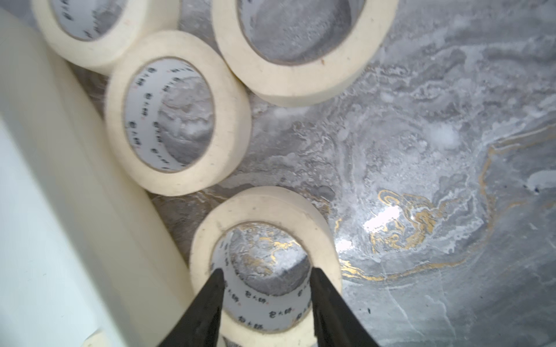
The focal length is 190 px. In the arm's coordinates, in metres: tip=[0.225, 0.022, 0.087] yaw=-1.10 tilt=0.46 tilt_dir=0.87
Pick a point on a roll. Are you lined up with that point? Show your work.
Roll: at (264, 207)
Where the gripper would land: (287, 227)
Gap right in the picture ≈ -0.012 m
Gap up in the picture ≈ 0.024 m
Picture right, in the arm's axes = (cos(yaw), sin(yaw)) = (cos(-1.10), sin(-1.10)) = (0.454, -0.891)
Picture up, in the arm's axes = (-sin(yaw), cos(yaw)) = (0.891, 0.454)
Move = gap right × picture right + gap up × picture up = -0.012 × (0.454, -0.891) + 0.024 × (0.891, 0.454) = (0.016, 0.022) m
New position = tip + move = (0.225, 0.022) + (0.016, 0.022) = (0.241, 0.044) m
Length of the move = √(0.016² + 0.022²) = 0.027 m
Lined up (within 0.02 m)? 0.027 ≥ 0.02, so no
